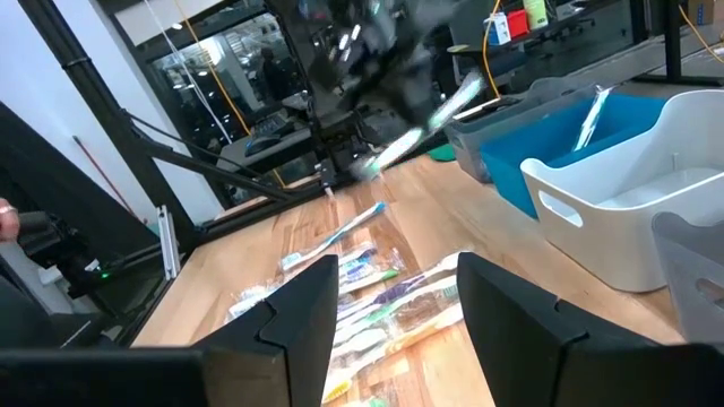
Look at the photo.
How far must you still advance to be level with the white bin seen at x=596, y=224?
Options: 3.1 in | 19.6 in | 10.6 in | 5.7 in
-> 5.7 in
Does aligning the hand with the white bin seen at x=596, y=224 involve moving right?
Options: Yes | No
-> Yes
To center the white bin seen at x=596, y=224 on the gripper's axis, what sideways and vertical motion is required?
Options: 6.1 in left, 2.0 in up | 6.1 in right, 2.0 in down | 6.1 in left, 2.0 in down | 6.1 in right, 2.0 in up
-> 6.1 in right, 2.0 in down
